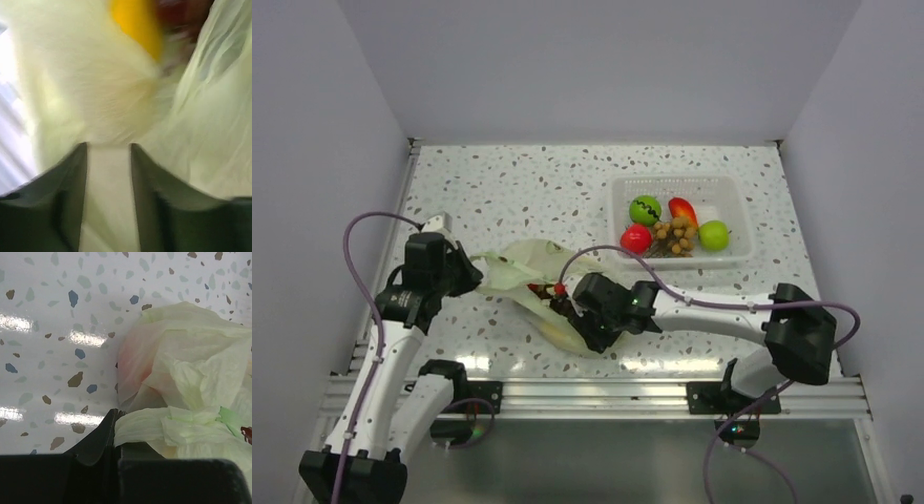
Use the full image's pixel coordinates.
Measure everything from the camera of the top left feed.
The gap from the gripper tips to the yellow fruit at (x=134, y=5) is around 3 inches.
